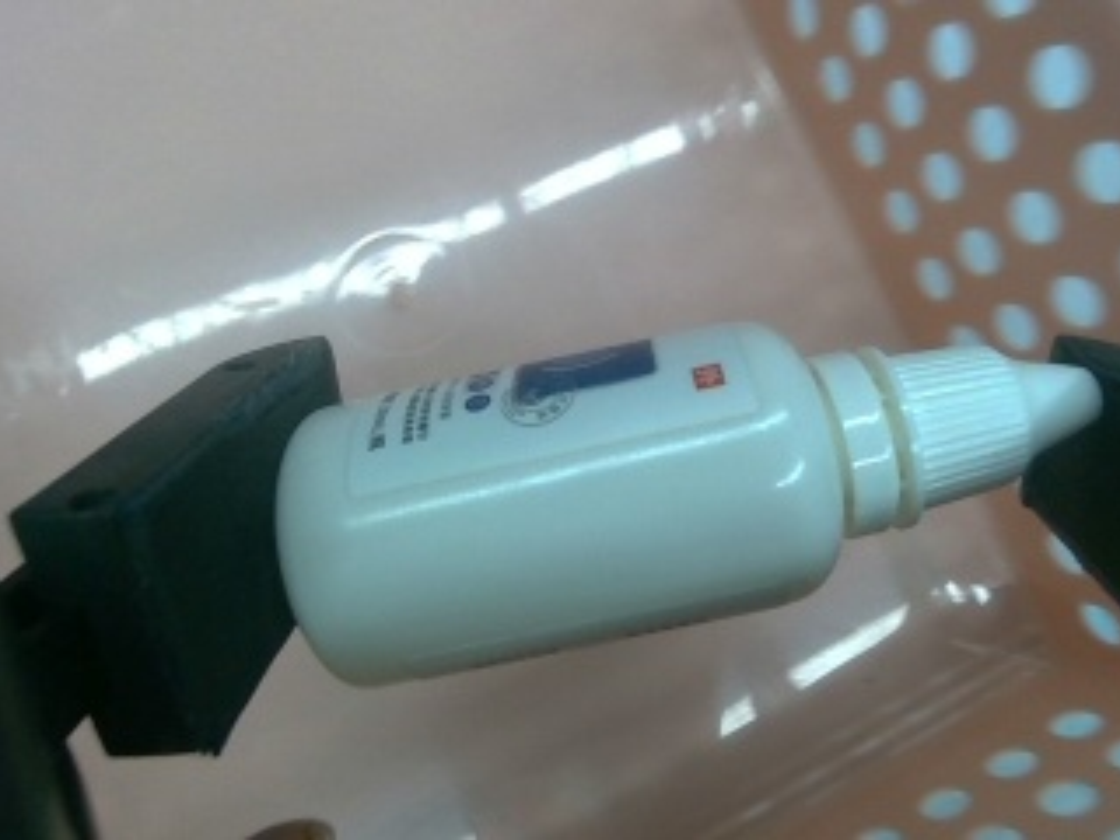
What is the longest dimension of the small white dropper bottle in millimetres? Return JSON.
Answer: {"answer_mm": 86}
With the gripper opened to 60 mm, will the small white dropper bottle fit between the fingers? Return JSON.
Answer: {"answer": true}
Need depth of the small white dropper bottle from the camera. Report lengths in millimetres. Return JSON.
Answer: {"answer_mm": 71}
